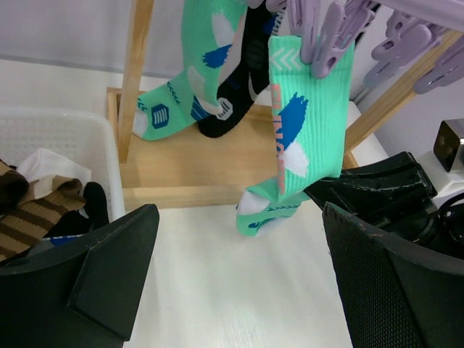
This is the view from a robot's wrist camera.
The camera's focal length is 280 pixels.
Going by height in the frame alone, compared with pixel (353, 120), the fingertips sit lower.
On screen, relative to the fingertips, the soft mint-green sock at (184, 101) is higher.
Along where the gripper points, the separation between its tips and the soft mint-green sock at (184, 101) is 36.8 centimeters.
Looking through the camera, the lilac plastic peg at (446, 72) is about 26.9 centimeters away.
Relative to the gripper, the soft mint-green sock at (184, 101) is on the left.
